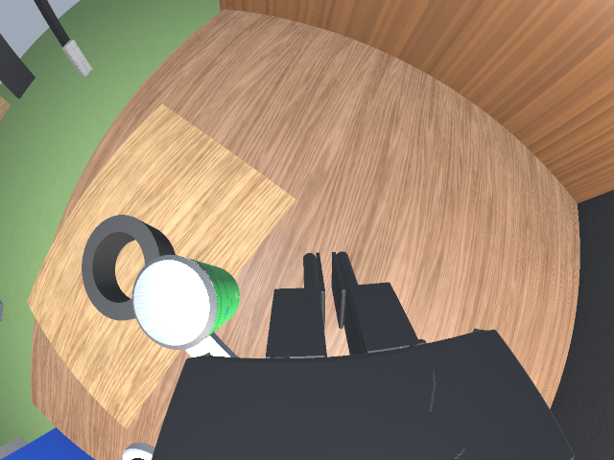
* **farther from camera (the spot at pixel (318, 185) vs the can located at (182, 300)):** The spot at pixel (318, 185).
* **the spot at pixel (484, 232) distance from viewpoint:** 32.8 centimeters.
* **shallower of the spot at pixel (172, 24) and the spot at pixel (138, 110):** The spot at pixel (138, 110).
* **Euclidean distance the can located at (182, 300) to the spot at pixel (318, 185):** 21.3 centimeters.
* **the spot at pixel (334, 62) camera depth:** 35.8 centimeters.
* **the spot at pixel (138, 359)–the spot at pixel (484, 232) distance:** 53.2 centimeters.
